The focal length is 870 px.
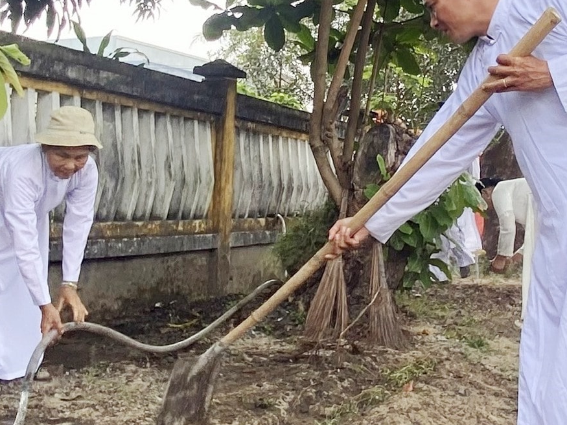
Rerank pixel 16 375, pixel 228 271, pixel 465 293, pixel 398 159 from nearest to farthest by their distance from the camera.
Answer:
pixel 16 375
pixel 398 159
pixel 228 271
pixel 465 293

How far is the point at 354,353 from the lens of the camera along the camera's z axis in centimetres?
457

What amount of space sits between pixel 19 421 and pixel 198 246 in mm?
2650

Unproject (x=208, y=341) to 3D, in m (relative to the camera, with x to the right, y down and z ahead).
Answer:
(-0.42, 0.73, 4.97)

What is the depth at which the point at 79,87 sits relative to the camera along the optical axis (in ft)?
15.9

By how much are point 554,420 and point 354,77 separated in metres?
3.05

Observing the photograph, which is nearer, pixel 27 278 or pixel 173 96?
pixel 27 278

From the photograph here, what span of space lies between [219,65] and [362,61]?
4.58 feet

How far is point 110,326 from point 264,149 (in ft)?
7.45

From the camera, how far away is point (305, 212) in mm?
7211

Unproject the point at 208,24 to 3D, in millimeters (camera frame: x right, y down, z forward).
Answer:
(-403, -1022, 4801)

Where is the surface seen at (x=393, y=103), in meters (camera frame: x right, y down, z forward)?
(1.11, -1.10, 8.77)

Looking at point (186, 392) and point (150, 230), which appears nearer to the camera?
point (186, 392)

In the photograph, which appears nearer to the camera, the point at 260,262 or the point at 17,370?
the point at 17,370

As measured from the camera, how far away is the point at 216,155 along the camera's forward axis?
20.0ft

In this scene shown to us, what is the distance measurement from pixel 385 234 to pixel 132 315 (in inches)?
112

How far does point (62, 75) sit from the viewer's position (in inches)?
185

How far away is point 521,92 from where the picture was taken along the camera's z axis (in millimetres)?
2443

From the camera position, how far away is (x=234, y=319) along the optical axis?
552 cm

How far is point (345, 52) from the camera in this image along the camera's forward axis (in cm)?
468

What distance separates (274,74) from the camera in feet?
46.8

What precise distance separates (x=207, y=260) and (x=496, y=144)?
6.23 m

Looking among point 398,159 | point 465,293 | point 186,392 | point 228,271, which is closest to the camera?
point 186,392
